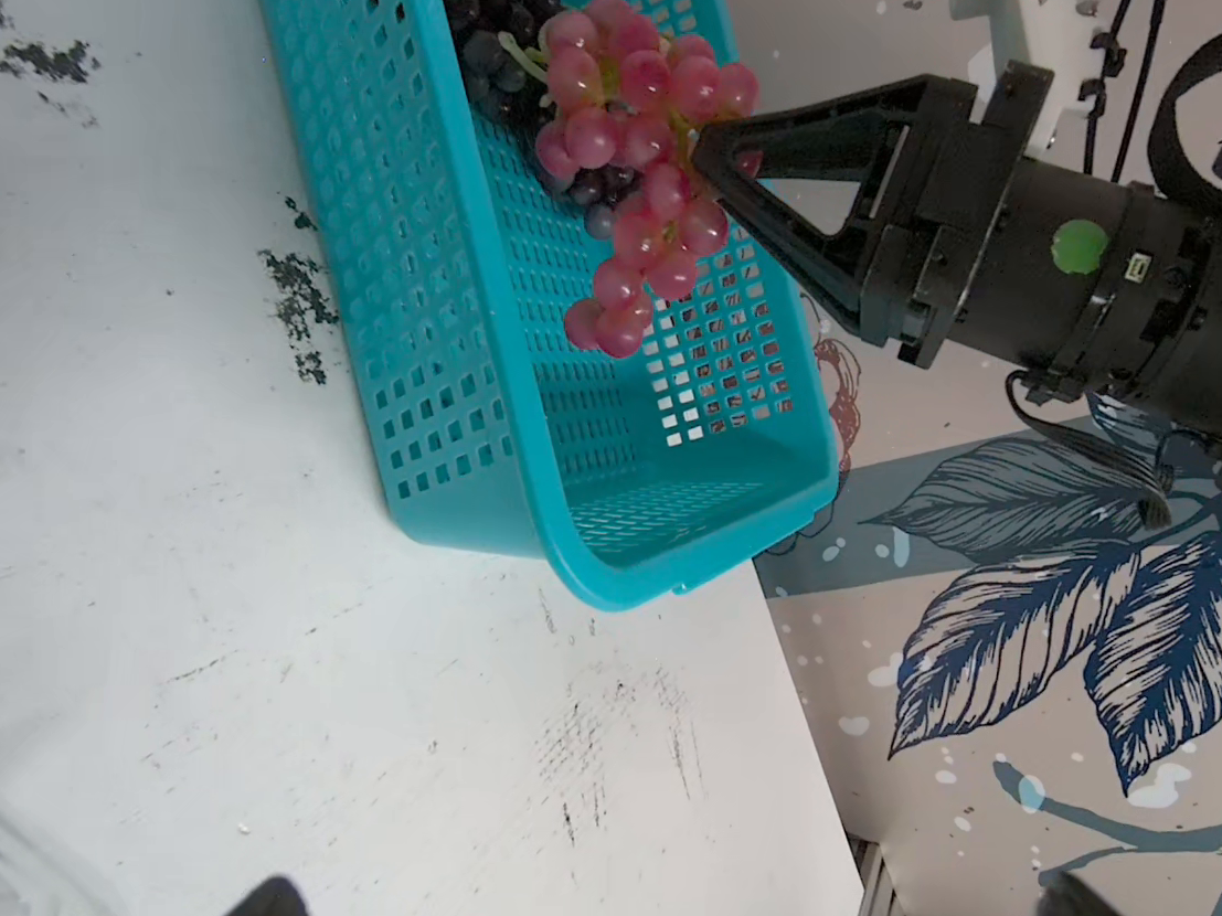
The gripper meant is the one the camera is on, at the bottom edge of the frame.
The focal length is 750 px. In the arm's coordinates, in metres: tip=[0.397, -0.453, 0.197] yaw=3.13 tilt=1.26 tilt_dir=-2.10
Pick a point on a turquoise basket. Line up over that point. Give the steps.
Turquoise basket: pixel (636, 469)
Where the gripper would land: (51, 914)
Gap right in the picture ~ 0.215 m
Gap up in the picture ~ 0.213 m
Picture right, in the arm's axes = (cos(yaw), sin(yaw)) = (cos(3.13), sin(3.13)) = (-1.000, 0.012)
Picture up, in the arm's axes = (-sin(yaw), cos(yaw)) = (-0.012, -1.000)
Move = gap right * picture right + gap up * picture up = 0.215 * (-1.000, 0.012) + 0.213 * (-0.012, -1.000) = (-0.218, -0.210) m
New position = tip + move = (0.397, -0.453) + (-0.218, -0.210) = (0.179, -0.663) m
Distance to move = sqrt((-0.218)**2 + (-0.210)**2) = 0.303 m
Lined up before the move (within 0.02 m)? 0.303 >= 0.02, so no
